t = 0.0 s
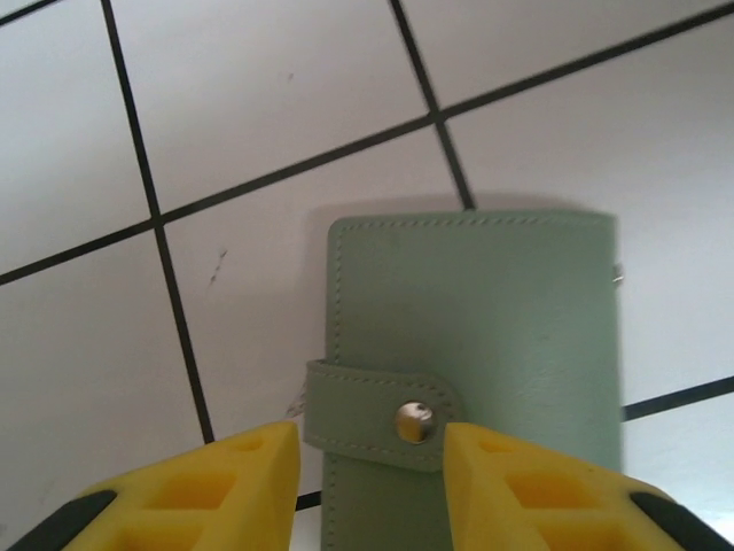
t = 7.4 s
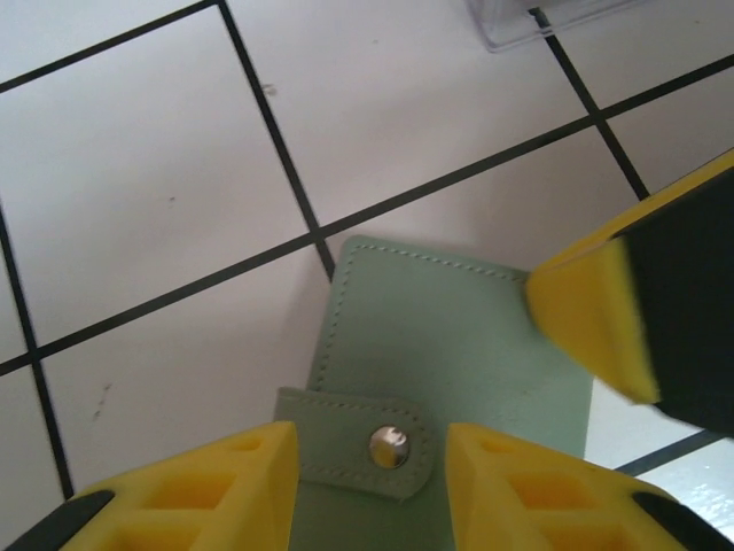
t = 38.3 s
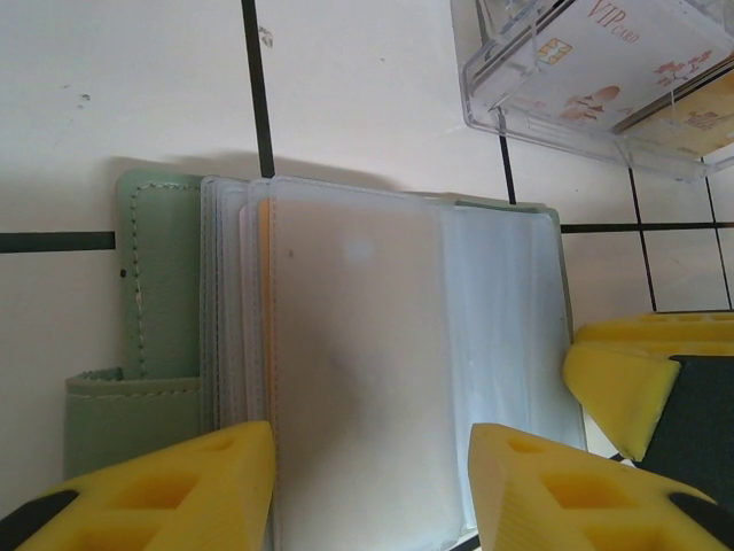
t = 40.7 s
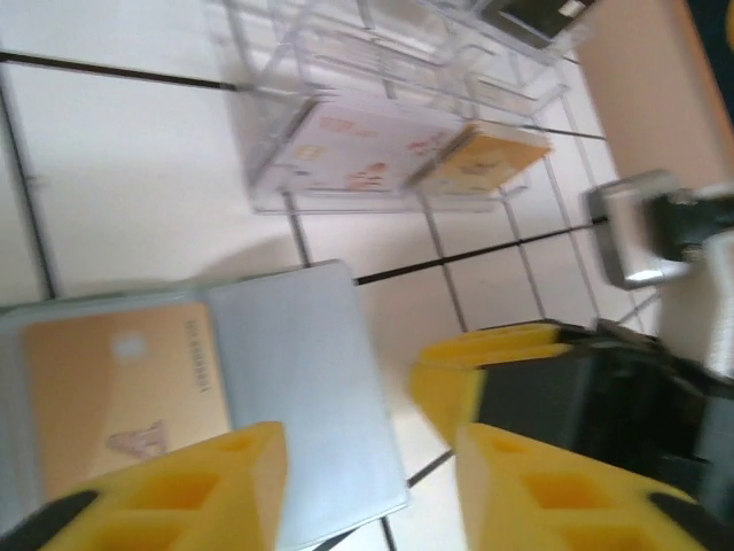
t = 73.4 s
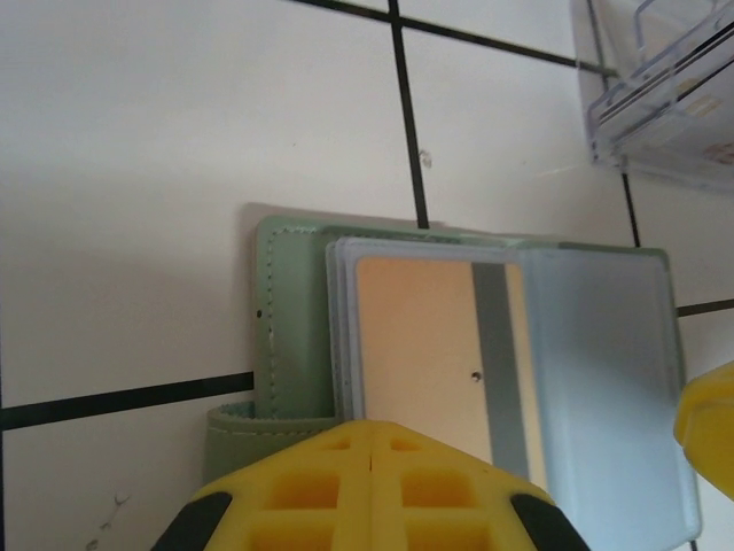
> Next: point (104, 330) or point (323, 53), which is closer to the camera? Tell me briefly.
Point (104, 330), I think.
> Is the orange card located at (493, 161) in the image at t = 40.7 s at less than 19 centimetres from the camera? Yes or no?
no
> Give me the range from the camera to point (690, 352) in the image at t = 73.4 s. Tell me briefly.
Its depth is about 18.0 centimetres.
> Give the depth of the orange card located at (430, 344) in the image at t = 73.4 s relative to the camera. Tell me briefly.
Around 11.1 centimetres.
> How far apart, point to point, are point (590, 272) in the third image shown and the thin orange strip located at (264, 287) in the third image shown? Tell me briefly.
Straight line: 15.6 centimetres.
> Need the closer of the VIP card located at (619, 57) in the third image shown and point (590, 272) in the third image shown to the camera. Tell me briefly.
The VIP card located at (619, 57) in the third image shown is the nearer one.
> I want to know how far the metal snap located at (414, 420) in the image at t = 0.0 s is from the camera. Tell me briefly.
10.9 centimetres.
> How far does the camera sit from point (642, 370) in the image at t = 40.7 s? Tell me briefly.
Estimated at 15.1 centimetres.
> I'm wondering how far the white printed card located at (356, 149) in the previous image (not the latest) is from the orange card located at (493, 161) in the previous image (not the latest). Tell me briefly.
Just about 10.8 centimetres.
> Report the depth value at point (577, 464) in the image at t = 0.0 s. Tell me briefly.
Approximately 7.2 centimetres.
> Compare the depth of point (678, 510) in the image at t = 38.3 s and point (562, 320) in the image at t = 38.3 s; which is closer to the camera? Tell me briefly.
It looks like point (678, 510) in the image at t = 38.3 s is nearer.
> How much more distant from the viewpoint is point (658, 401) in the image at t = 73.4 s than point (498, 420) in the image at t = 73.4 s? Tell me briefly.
Point (658, 401) in the image at t = 73.4 s is farther by 3.6 centimetres.
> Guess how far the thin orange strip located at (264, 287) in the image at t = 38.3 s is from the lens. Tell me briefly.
Its depth is about 10.0 centimetres.
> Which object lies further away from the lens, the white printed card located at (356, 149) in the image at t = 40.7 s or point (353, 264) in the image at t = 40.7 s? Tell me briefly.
That's point (353, 264) in the image at t = 40.7 s.
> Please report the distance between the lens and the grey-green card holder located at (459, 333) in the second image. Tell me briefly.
Depth: 12.6 centimetres.
